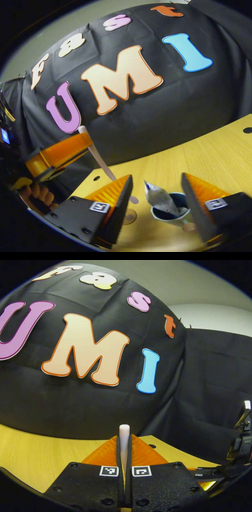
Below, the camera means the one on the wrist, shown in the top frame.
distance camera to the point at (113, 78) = 48.9 cm
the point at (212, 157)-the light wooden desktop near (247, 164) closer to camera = the light wooden desktop near (247, 164)
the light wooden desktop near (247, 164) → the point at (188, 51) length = 57.9 cm
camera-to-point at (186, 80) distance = 40.6 cm
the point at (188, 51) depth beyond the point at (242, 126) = 6.6 cm
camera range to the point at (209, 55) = 32.7 cm
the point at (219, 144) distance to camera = 30.7 cm
